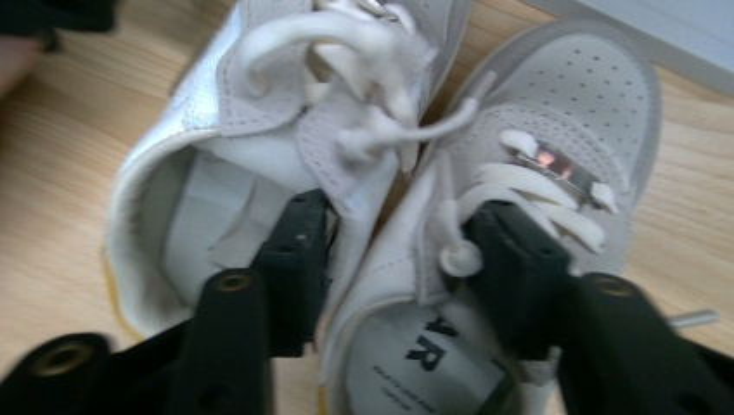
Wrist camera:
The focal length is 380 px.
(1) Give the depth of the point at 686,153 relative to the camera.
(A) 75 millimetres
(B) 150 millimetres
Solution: B
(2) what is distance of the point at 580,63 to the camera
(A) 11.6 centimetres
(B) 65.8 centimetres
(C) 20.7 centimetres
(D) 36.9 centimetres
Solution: A
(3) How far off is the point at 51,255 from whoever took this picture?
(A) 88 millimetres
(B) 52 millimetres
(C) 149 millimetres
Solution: C
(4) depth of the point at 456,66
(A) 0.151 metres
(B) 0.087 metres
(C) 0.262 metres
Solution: A
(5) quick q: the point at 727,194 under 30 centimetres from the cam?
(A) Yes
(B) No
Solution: A
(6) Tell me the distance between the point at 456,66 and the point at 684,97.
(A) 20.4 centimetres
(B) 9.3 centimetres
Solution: B
